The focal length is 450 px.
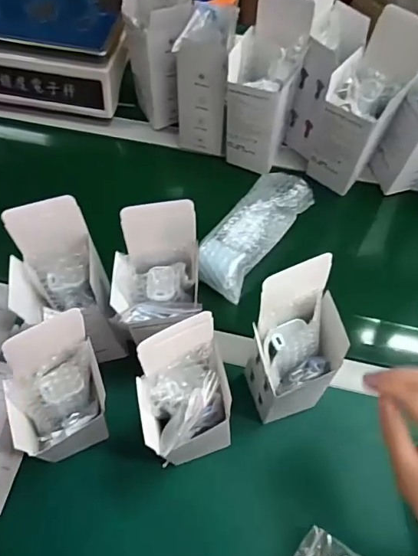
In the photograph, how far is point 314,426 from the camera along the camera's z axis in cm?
56.4

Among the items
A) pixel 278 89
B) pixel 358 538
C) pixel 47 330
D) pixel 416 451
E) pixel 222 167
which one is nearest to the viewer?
pixel 416 451

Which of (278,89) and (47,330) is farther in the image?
(278,89)

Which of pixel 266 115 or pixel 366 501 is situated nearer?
pixel 366 501

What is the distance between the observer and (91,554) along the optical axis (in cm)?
49.6

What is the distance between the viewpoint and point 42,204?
42.0cm

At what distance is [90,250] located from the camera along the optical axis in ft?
1.506

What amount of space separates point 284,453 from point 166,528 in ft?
0.564

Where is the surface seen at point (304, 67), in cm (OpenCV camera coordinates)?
(12.8, -28.5, 64.6)

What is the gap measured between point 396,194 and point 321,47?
0.839ft

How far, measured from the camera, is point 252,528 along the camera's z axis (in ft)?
1.734

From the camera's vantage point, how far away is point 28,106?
32.15 inches

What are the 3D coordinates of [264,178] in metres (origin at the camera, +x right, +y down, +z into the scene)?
(0.082, -0.147, 0.701)

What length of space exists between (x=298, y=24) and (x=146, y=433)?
20.47 inches

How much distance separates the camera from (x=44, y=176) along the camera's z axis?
111.6 centimetres

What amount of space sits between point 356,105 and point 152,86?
0.308 m

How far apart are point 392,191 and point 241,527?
53.0 cm

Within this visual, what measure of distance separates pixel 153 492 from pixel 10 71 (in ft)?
2.267

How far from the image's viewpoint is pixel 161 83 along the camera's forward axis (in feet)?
2.356

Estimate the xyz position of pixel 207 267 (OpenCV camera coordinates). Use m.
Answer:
(-0.003, -0.012, 0.615)

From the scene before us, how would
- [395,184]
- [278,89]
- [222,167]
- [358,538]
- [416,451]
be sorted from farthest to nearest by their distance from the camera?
[222,167] → [395,184] → [278,89] → [358,538] → [416,451]

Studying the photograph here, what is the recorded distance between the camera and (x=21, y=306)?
0.451 meters

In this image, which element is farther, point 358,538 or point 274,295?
point 358,538
